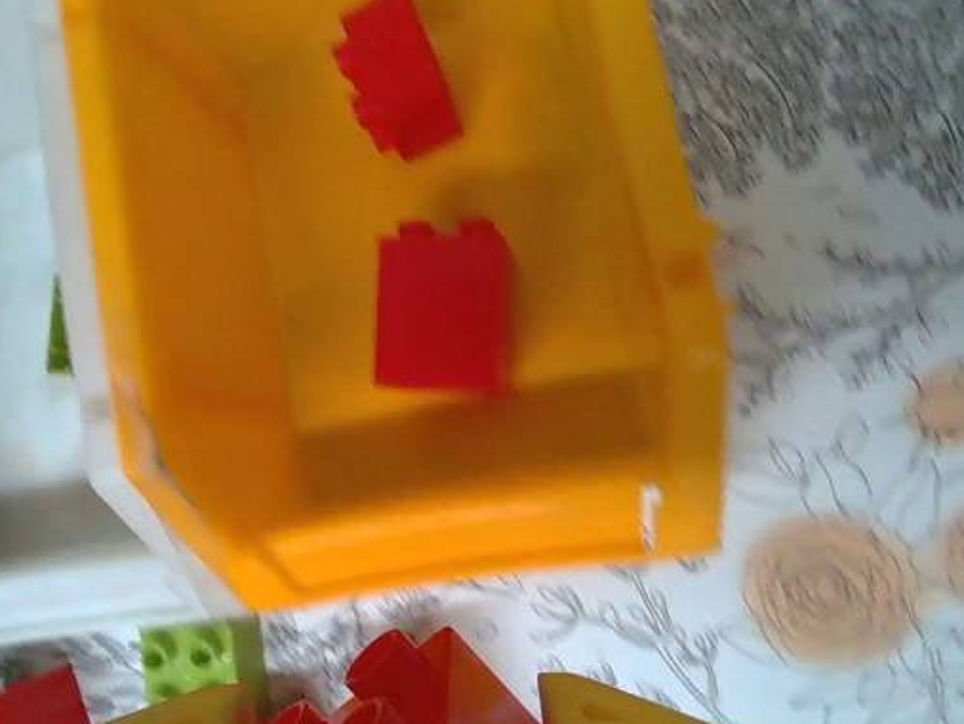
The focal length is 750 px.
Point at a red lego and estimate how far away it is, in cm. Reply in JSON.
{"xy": [404, 109], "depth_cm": 19.1}
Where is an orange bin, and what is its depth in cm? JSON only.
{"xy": [244, 201], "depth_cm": 22.1}
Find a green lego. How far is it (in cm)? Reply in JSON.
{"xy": [185, 658], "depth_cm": 21.8}
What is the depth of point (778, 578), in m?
0.19
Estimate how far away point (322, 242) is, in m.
0.23
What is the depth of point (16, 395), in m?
0.26
